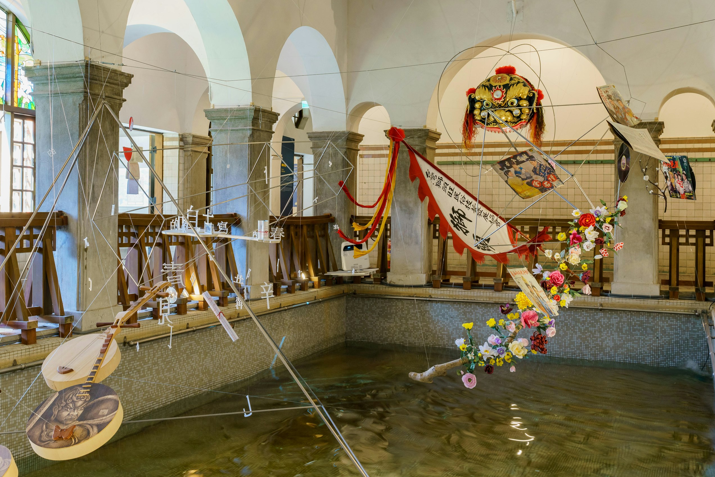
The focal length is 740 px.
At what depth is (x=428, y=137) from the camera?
9073mm

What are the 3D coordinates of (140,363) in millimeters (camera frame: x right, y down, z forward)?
(-1587, 911, 5299)

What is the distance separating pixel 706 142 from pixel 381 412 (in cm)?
819

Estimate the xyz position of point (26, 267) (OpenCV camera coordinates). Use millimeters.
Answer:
(-1361, 121, 2934)

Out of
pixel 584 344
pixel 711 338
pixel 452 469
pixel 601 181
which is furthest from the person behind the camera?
pixel 601 181

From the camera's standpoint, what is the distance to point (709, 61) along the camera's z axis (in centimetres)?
800

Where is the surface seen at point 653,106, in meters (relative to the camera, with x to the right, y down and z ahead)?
(3.19, -1.44, 8.22)

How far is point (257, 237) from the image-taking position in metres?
5.52

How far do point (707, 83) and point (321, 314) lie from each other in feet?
15.8

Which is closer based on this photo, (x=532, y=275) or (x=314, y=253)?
(x=532, y=275)

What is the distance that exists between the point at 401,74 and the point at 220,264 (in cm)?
360

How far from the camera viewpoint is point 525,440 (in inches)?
206

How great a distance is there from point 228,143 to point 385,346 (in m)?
3.14

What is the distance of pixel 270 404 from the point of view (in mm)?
6057

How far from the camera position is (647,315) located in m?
7.98

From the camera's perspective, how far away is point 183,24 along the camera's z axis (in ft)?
28.2

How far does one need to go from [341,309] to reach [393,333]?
68 cm

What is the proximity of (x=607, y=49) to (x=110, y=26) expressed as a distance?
554cm

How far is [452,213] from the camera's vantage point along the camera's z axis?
4.98 m

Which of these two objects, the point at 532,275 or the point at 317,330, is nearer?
the point at 532,275

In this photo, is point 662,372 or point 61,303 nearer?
point 61,303

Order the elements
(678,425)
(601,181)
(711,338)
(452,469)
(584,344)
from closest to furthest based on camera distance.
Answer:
(452,469)
(678,425)
(711,338)
(584,344)
(601,181)

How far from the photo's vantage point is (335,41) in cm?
896
